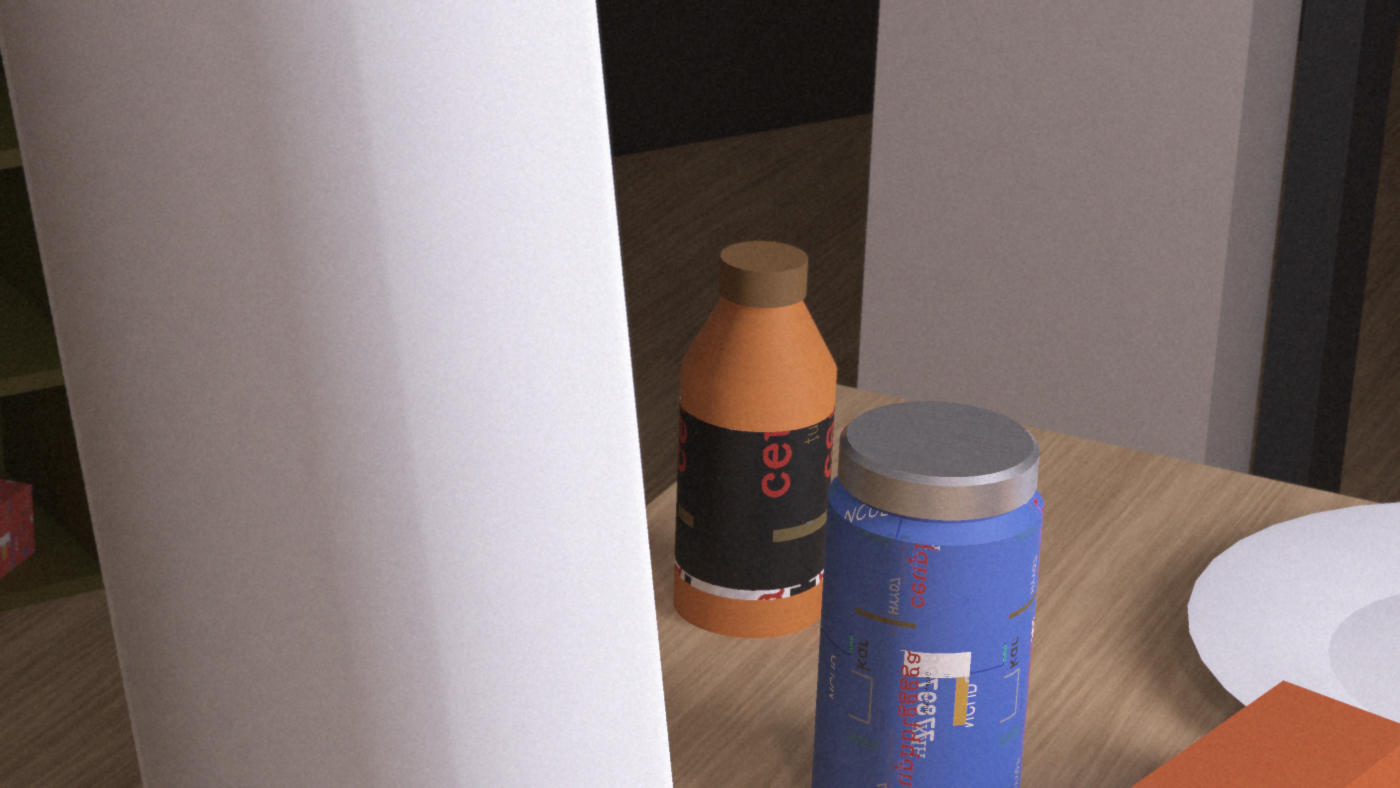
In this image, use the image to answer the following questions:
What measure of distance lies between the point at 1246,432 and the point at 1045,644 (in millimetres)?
1794

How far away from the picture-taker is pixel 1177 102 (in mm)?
2646

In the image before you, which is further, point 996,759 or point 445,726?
point 996,759

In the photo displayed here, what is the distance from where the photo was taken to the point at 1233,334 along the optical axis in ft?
9.029

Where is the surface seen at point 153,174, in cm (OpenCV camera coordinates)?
(-6.8, -2.7, 39.4)

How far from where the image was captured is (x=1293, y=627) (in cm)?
111.5

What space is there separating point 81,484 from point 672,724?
2.083 metres

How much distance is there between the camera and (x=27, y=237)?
120.16 inches

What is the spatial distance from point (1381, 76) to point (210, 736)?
2.488 m

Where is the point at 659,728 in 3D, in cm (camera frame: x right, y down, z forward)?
(-0.6, 5.0, 47.3)

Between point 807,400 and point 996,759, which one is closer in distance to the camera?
point 996,759

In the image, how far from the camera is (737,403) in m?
1.078

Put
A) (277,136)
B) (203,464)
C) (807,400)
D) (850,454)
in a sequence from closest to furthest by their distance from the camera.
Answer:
(277,136) → (203,464) → (850,454) → (807,400)

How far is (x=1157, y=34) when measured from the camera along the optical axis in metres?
2.634

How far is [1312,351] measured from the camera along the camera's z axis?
9.276 ft

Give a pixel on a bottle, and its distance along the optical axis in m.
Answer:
[754,452], 1.083 m

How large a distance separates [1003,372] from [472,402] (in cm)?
241.3

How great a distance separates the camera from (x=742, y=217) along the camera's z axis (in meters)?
4.061
